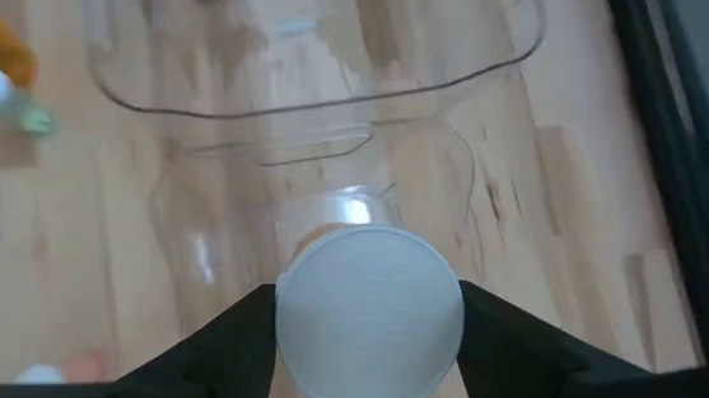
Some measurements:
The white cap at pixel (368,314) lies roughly 0.6 in from the fingertips.
